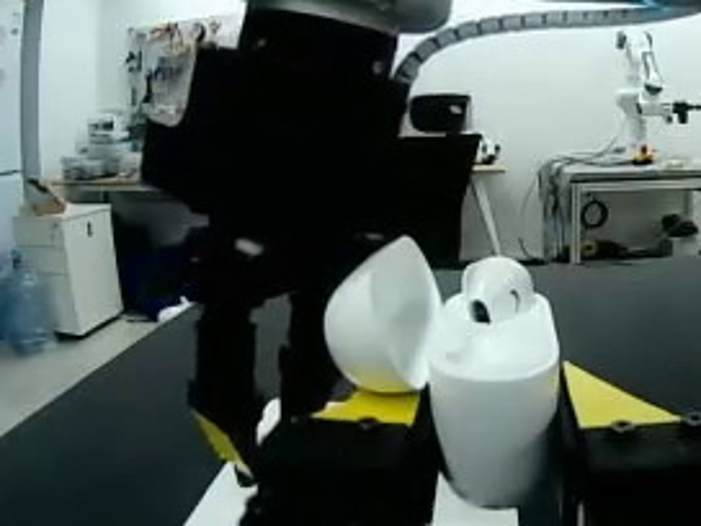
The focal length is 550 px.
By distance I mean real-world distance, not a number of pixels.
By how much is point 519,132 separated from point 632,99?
0.703 meters

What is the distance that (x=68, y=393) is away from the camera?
0.402 meters

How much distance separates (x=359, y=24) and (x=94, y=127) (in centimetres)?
381.9

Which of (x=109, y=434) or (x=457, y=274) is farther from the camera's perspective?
(x=457, y=274)

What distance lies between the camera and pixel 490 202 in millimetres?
2985

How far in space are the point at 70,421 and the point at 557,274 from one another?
56.2 cm

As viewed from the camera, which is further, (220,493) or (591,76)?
(591,76)

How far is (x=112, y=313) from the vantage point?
2825mm

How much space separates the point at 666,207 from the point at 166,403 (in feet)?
10.180

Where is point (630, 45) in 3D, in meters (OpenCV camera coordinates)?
(1.391, -1.097, 2.326)

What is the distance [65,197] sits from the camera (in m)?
3.176

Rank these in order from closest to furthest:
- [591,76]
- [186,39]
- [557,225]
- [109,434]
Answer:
[109,434] < [557,225] < [591,76] < [186,39]

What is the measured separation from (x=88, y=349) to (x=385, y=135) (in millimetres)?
2670

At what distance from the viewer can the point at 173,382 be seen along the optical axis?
0.428 m

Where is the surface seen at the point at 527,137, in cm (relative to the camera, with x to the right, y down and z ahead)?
(97.9, -69.6, 286.3)

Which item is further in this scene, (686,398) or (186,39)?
(186,39)

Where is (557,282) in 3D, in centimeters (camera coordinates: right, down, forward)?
(24.6, 2.7, 62.0)

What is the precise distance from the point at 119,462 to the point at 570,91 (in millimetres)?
3000

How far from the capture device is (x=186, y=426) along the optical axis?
358mm

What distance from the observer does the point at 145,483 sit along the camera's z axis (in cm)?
29.1

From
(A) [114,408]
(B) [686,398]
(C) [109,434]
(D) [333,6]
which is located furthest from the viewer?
(A) [114,408]

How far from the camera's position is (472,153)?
2135 millimetres

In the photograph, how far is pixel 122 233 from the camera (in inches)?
132.26
